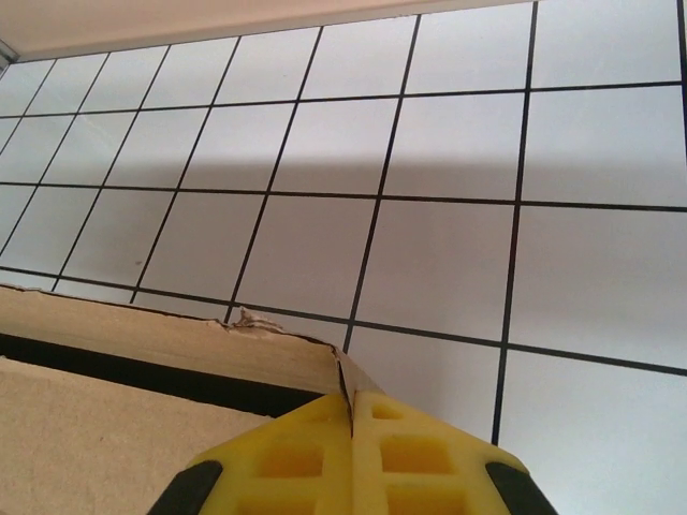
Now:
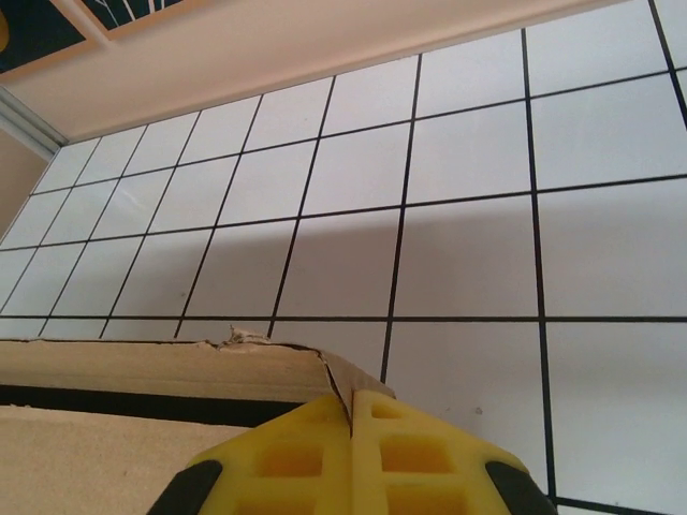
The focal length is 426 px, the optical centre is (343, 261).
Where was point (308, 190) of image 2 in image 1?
[282, 159]
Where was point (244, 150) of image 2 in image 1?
[215, 101]
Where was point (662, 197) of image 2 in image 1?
[647, 223]
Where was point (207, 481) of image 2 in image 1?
on the gripper
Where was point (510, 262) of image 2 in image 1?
[483, 271]
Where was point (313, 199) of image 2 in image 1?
[287, 170]
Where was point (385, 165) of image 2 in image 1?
[367, 142]
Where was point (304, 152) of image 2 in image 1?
[281, 113]
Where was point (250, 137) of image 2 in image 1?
[224, 86]
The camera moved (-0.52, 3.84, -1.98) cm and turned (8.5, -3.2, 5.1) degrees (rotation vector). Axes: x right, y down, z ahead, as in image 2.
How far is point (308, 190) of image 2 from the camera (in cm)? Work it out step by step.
Same point in image 1: (282, 159)
Lens distortion: small
With the camera's turn undone = (282, 159) rotated by (-8.5, 3.2, -5.1) degrees = (301, 229)
Parallax in y = 229 - 190 = 39 px
Pixels from centre = 229 - 261 = -32 px
Depth = (focal length · move down - pixels from centre · move ahead) / parallax = (426 · 3.84 - (-32) · (-1.98)) / 39 = (1635.84 - 63.36) / 39 = 1572.48 / 39 = 40.3 cm
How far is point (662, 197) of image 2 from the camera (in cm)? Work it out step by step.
Same point in image 1: (647, 223)
Lens distortion: small
With the camera's turn undone = (647, 223) rotated by (-8.5, 3.2, -5.1) degrees = (680, 257)
Parallax in y = 257 - 197 = 60 px
Pixels from centre = 257 - 261 = -4 px
Depth = (focal length · move down - pixels from centre · move ahead) / parallax = (426 · 3.84 - (-4) · (-1.98)) / 60 = (1635.84 - 7.92) / 60 = 1627.92 / 60 = 27.1 cm
